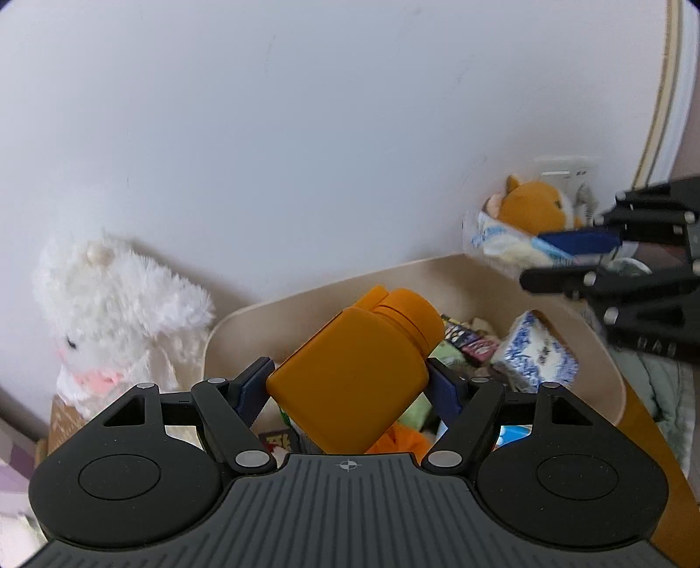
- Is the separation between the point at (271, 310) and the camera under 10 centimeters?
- nope
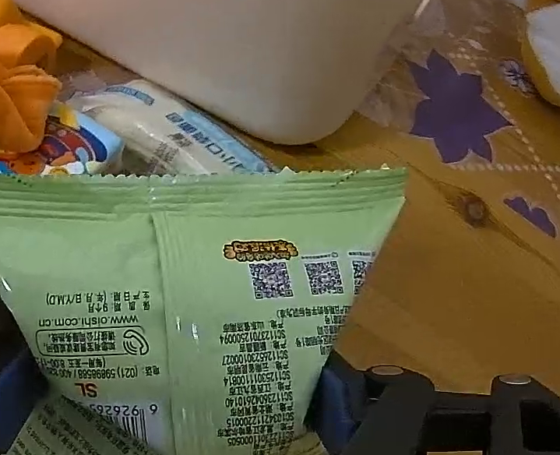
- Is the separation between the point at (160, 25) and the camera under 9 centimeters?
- nope
